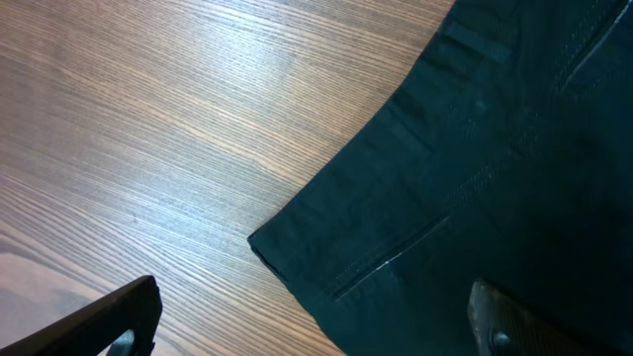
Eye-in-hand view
Q: Which of these is closer to the viewer: the spot at pixel (321, 18) or the spot at pixel (96, 235)?
A: The spot at pixel (321, 18).
Q: Tell me the distance from the camera to the spot at pixel (496, 132). Use millimetres. Roughly is fine.
A: 242 mm.
Q: So how far away from us is the spot at pixel (159, 281) in this picture (millimetres)? Roughly is fine.
A: 337 mm.
Q: How much distance separates the camera from the spot at pixel (271, 131) (millimetres)? Roughly is fine.
A: 274 mm.
Q: Can you tell me which is farther away, the spot at pixel (564, 219) or the spot at pixel (33, 281)?
A: The spot at pixel (33, 281).
Q: Work out how far the spot at pixel (33, 281) is from the spot at pixel (496, 132). Use millimetres. Roughly is fine.
A: 505 mm.
